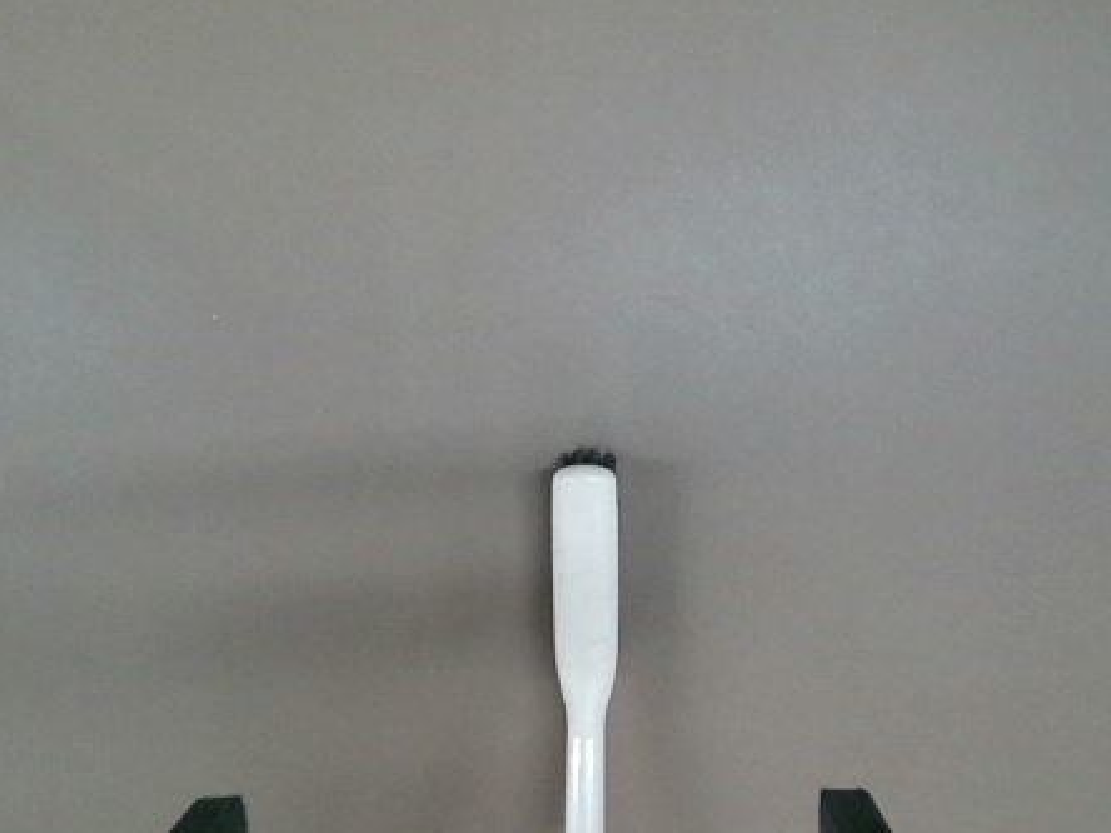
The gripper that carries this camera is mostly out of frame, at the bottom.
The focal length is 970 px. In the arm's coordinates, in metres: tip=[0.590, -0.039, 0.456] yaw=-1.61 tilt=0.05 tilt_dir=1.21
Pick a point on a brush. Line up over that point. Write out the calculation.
Brush: at (584, 479)
Spot straight below the gripper: (607, 486)
Error right in the picture ≈ -0.014 m
Error up in the picture ≈ 0.005 m
Picture right, in the arm's axes = (cos(yaw), sin(yaw)) = (cos(-1.61), sin(-1.61)) = (-0.039, -0.999)
Picture up, in the arm's axes = (-sin(yaw), cos(yaw)) = (0.999, -0.039)
Move = error right · picture right + error up · picture up = -0.014 · (-0.039, -0.999) + 0.005 · (0.999, -0.039) = (0.006, 0.014) m
New position = tip + move = (0.590, -0.039) + (0.006, 0.014) = (0.596, -0.025) m
Length of the move = √(0.006² + 0.014²) = 0.015 m
Lined up to begin with (within 0.02 m)? 0.015 < 0.02, so yes
